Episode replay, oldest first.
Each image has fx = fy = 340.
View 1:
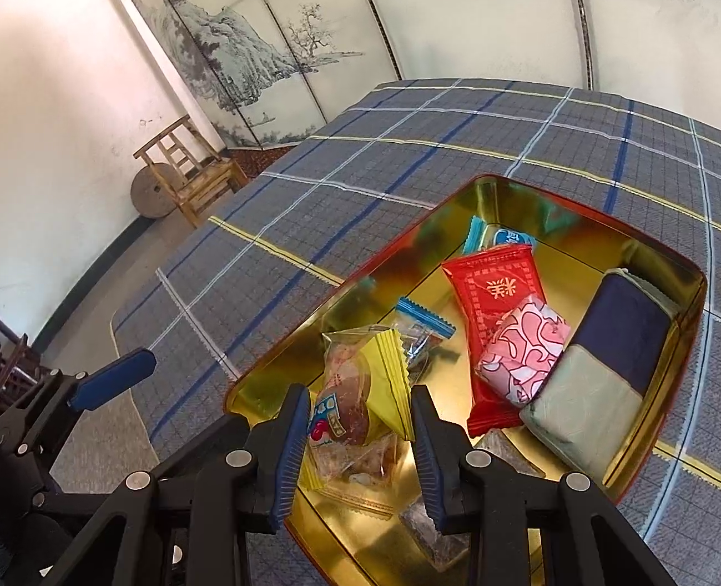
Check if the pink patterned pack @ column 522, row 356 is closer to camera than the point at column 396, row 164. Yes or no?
Yes.
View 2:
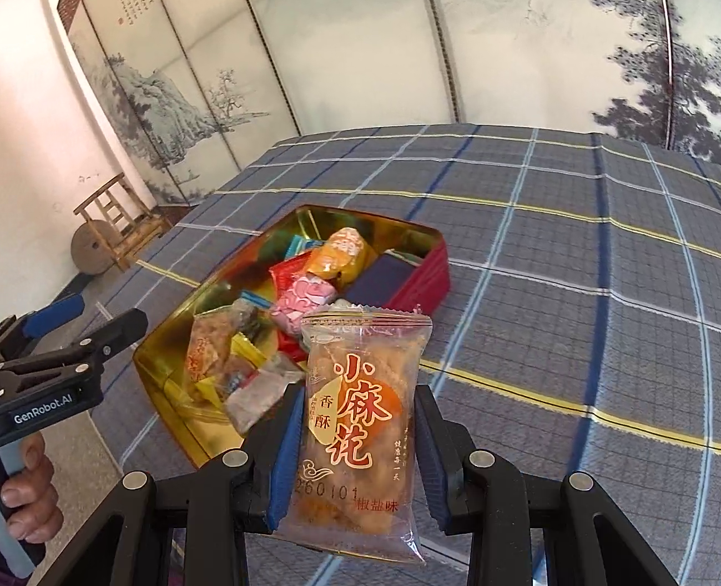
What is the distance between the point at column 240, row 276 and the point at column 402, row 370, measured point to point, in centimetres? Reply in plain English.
Roughly 25.3 cm in a straight line.
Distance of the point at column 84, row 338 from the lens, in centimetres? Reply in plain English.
I'd say 13.5 cm.
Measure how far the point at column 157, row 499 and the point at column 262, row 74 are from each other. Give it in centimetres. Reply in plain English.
It comes to 111.1 cm.
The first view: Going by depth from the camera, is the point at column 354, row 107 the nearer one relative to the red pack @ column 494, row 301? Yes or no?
No.
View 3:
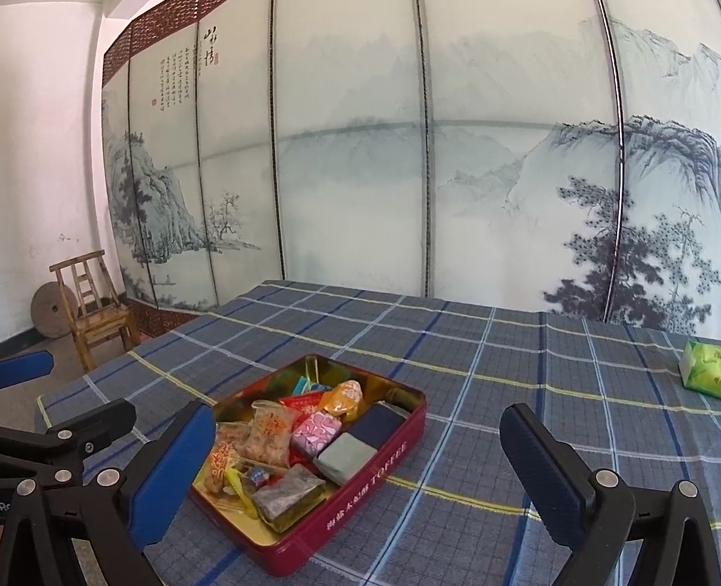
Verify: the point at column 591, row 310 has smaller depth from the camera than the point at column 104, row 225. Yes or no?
Yes.
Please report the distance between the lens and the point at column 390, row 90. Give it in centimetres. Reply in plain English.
Somewhere near 80.0 cm.
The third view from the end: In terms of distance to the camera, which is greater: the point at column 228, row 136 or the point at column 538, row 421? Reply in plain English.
The point at column 228, row 136 is more distant.
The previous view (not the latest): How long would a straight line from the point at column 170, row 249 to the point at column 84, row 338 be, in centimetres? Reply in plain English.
~42.8 cm
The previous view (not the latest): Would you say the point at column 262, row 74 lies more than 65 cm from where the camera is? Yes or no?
Yes.
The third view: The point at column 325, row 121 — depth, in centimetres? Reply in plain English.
Its depth is about 90.7 cm.
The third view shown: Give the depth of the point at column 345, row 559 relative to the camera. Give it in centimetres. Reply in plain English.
About 21.3 cm.
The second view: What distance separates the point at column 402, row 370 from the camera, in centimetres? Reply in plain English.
11.9 cm.
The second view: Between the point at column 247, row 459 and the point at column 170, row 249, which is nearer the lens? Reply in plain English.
Closer: the point at column 247, row 459
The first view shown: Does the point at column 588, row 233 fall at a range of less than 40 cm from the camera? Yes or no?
Yes.
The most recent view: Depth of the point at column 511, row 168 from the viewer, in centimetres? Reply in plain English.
73.1 cm from the camera.
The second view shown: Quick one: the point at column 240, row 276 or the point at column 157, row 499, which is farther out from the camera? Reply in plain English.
That's the point at column 240, row 276.
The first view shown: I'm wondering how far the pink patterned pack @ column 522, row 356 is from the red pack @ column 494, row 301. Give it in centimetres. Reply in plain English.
Around 5.1 cm, point to point.
